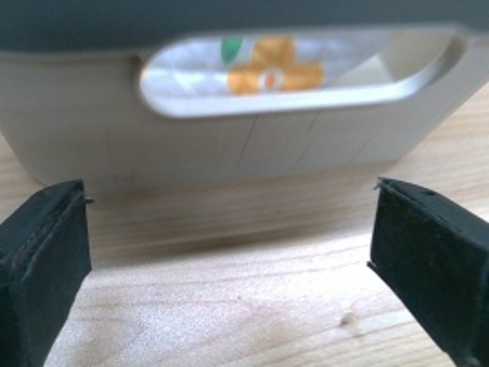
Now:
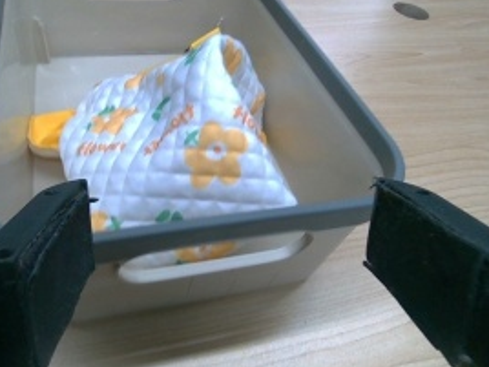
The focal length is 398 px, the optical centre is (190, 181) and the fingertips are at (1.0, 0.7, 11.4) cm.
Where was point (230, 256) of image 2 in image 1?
[315, 90]
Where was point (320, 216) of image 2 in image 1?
out of view
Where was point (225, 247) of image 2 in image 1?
[305, 80]
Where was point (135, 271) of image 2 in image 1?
[167, 99]
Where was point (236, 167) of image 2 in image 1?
out of view
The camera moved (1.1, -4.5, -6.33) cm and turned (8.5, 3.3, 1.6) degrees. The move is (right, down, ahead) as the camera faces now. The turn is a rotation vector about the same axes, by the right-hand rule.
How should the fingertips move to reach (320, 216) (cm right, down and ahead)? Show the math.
In image 1: out of view, so can't triangulate
Depth ≈ 16.2 cm
Right of the camera = (x − centre x) × depth ÷ focal length = (320 − 190) × 16.2 ÷ 398 = 5.3 cm
Down from the camera = (y − centre y) × depth ÷ focal length = (216 − 181) × 16.2 ÷ 398 = 1.4 cm
From the fingertips = (right, down, depth) − fingertips = (5.3, 1.4, 16.2) − (1.0, 0.7, 11.4) = (4.3, 0.7, 4.8) cm
Between the fingers? no
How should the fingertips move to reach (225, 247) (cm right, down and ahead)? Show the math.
In image 1: (305, 80)
Lens distortion: small
With the camera's turn undone = (305, 80) rotated by (-8.5, -3.3, -1.6) degrees = (276, 139)
Shift in y = 139 − 247 = -108 px
Pixels from centre = 139 − 181 = -42 px
Depth = (focal length × move down − pixels from centre × move ahead) ÷ shift = (398 × (-4.5) − (-42) × (-6.33)) ÷ (-108) = (-1791 − 265.86) ÷ (-108) = -2056.86 ÷ (-108) = 19.0 cm
Right of the camera = (x − centre x) × depth ÷ focal length = (225 − 190) × 19.0 ÷ 398 = 1.7 cm
Down from the camera = (y − centre y) × depth ÷ focal length = (247 − 181) × 19.0 ÷ 398 = 3.2 cm
From the fingertips = (right, down, depth) − fingertips = (1.7, 3.2, 19.0) − (1.0, 0.7, 11.4) = (0.7, 2.5, 7.6) cm
Between the fingers? no
